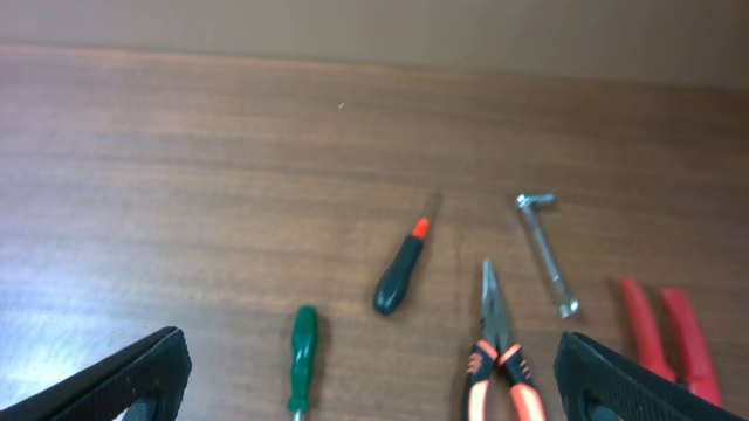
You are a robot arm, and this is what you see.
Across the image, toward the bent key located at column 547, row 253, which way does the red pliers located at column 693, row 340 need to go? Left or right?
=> left
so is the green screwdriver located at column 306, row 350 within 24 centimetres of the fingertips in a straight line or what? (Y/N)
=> Y
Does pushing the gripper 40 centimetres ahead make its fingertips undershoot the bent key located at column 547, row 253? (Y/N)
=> N
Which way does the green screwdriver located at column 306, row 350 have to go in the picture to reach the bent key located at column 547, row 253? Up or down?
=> up
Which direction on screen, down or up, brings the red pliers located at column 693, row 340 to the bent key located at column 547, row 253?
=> up
